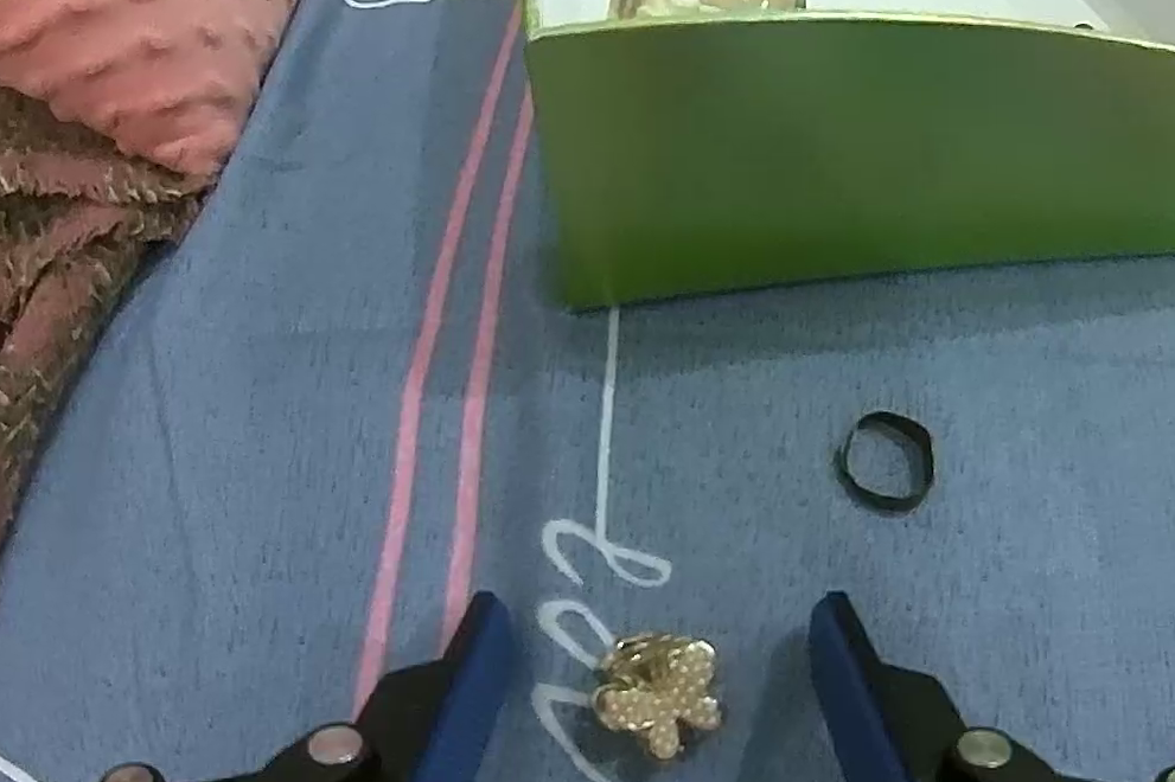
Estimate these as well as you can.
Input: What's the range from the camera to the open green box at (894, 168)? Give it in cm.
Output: 13.6
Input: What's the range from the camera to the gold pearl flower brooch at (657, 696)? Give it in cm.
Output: 11.1
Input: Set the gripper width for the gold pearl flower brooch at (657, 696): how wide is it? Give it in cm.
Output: 2.1
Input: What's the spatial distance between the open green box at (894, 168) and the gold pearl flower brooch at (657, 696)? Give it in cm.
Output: 10.9
